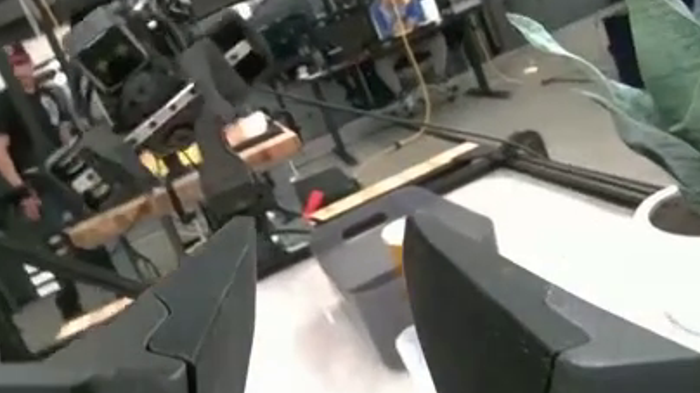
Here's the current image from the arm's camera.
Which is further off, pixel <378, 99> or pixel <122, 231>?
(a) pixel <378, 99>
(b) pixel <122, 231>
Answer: a
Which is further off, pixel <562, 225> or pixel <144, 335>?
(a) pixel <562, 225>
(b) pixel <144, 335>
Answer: a
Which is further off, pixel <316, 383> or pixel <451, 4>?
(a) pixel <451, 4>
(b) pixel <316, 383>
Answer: a
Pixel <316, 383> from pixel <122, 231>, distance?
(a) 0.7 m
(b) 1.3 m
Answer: b
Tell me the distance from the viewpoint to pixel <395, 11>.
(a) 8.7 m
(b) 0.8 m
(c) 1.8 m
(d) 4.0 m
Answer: d
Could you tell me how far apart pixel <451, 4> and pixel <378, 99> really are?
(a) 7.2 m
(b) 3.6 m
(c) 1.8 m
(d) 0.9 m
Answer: d
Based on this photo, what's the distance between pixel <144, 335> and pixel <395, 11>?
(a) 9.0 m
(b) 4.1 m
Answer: b
